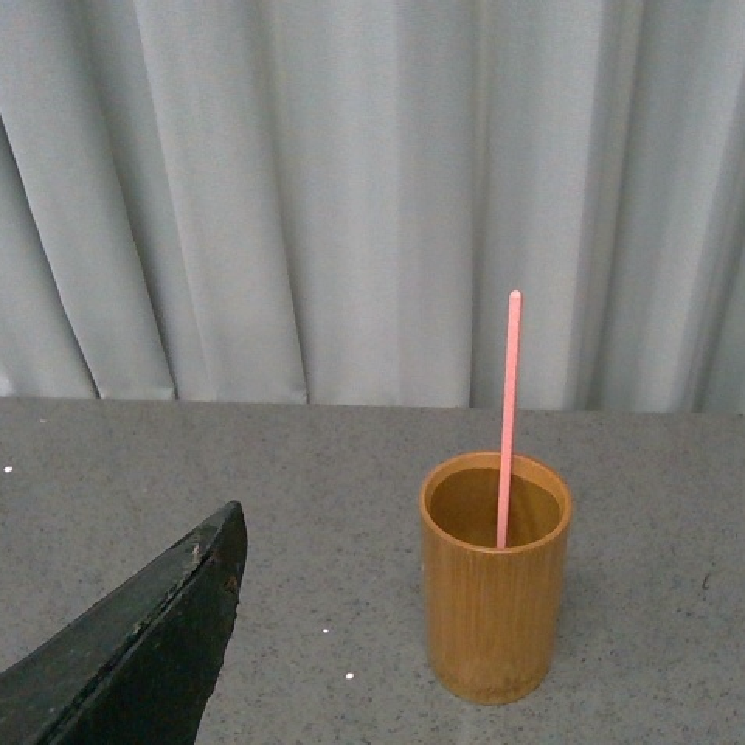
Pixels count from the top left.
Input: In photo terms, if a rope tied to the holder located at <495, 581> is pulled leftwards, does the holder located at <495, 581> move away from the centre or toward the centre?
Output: toward the centre
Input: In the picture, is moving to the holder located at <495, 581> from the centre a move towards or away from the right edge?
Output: towards
